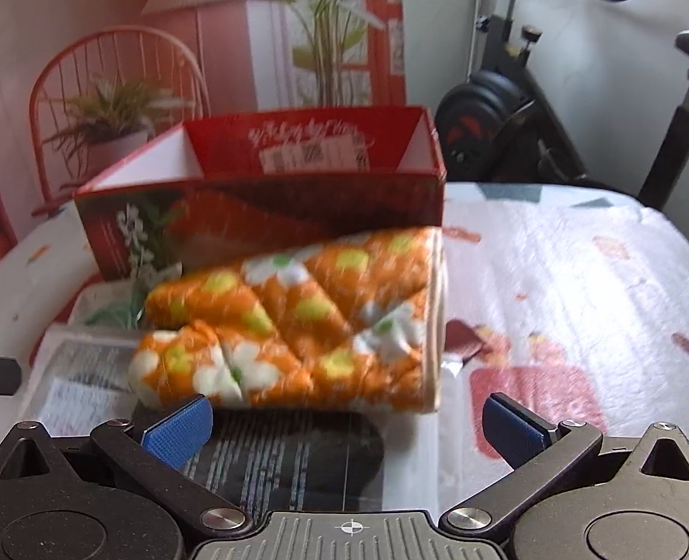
closer one? the spot at pixel x=658, y=236 / the spot at pixel x=385, y=26
the spot at pixel x=658, y=236
how far apart the spot at pixel x=658, y=236 and the spot at pixel x=219, y=550
~58.0 cm
camera to the spot at pixel x=304, y=444 distance pls
~20.4 cm
If you stretched a string from the spot at pixel x=261, y=487 straight to the spot at pixel x=385, y=26, how long would it be?
~102.8 cm
From this vantage point, how far off is the spot at pixel x=261, y=487?
~18.7 cm
Kindly provide the distance between the spot at pixel x=198, y=341 and the spot at pixel x=658, y=191.
~89.0 cm
